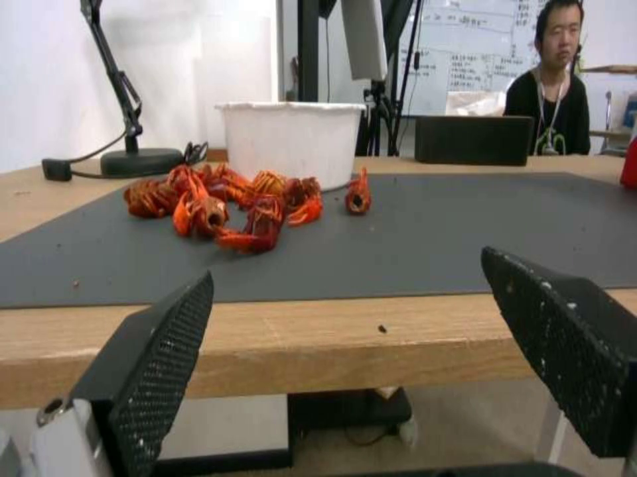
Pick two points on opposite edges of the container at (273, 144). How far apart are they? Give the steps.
True size ≈ 18.2 cm
Edge pixels: (226, 143), (355, 147)
Size in pixels = √((355 − 226)² + (147 − 143)²) = 129 px
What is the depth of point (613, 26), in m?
2.477
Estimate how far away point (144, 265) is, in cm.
25.0
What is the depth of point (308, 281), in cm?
22.9
